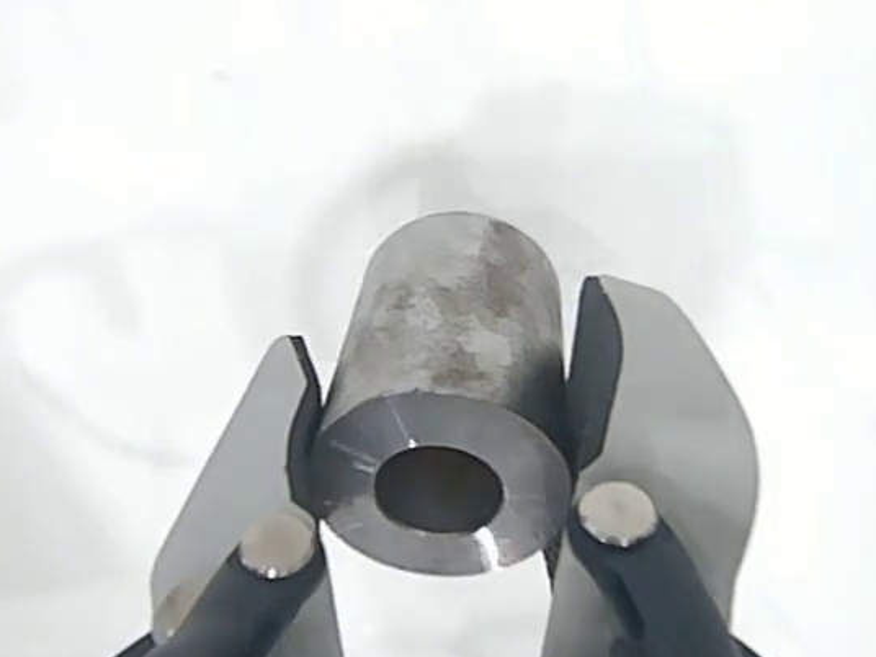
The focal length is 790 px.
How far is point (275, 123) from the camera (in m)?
0.16
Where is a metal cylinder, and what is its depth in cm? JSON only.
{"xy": [438, 455], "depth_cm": 10.4}
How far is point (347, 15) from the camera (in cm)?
14.9
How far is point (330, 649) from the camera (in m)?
0.09
